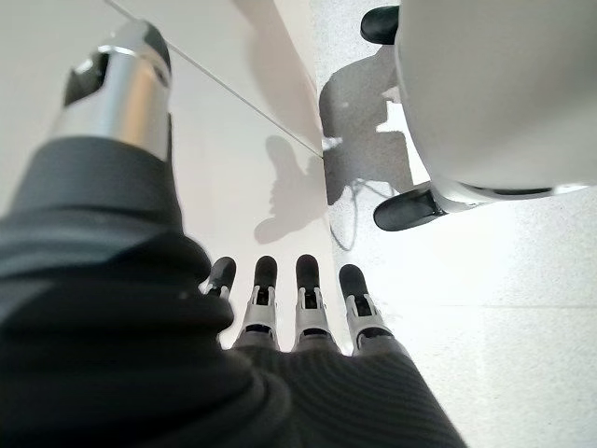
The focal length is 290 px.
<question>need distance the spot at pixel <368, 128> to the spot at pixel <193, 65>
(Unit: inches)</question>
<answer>17.7 in</answer>
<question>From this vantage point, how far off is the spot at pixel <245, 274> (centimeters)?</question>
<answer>22.5 cm</answer>
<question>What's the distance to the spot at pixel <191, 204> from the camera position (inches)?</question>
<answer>6.9 in</answer>
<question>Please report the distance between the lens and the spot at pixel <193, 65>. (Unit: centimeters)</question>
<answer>19.5 cm</answer>
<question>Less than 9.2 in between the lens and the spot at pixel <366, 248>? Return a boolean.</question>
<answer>false</answer>
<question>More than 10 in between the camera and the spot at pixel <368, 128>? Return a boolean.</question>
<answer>true</answer>
